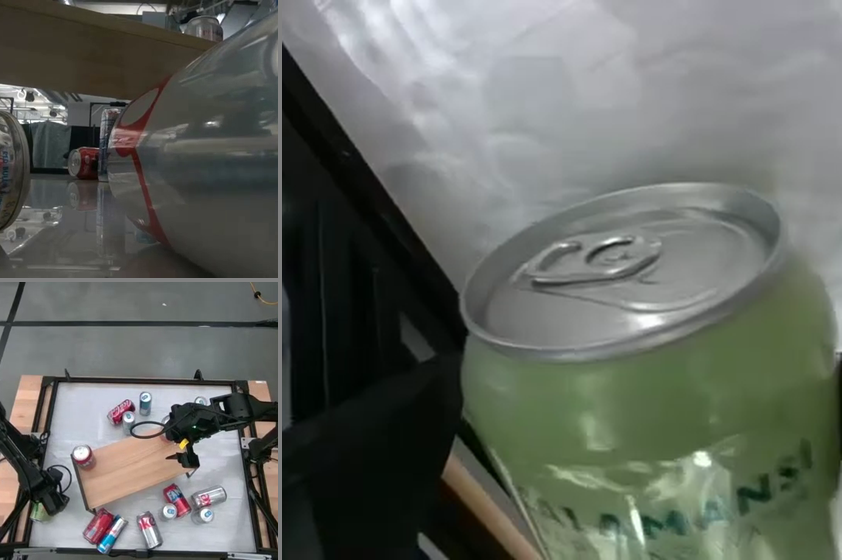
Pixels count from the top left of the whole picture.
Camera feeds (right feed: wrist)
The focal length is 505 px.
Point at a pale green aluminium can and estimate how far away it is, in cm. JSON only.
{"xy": [651, 374], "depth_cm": 7.5}
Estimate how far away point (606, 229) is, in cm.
10.6
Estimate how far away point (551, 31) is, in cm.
10.1
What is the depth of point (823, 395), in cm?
8.6
